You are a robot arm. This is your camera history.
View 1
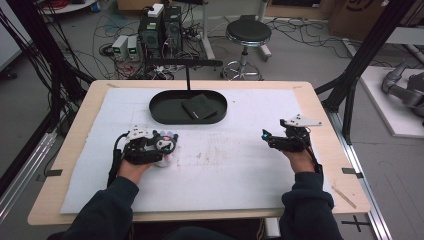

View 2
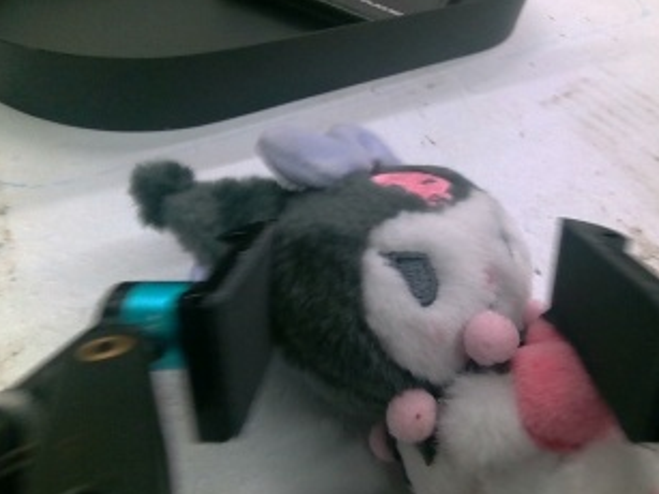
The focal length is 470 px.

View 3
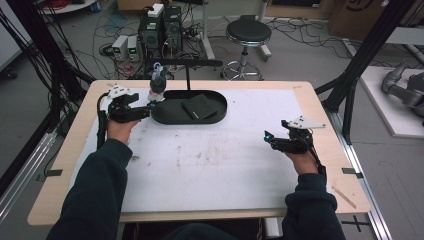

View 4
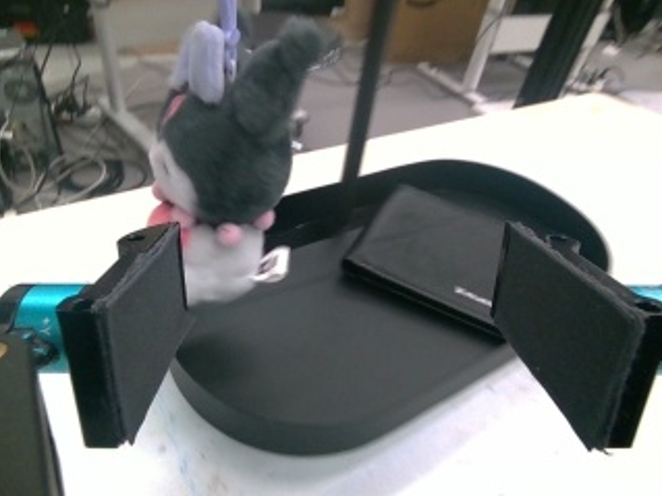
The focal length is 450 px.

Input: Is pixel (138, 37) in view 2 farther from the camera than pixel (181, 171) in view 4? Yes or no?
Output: Yes.
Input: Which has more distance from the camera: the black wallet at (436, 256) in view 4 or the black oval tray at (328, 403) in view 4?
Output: black wallet
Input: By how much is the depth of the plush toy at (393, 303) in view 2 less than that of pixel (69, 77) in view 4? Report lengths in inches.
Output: 70.8
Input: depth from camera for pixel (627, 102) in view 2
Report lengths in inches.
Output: 9.2
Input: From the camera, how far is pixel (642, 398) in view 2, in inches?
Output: 2.6
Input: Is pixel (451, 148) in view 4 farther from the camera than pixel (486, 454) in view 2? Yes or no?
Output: Yes.
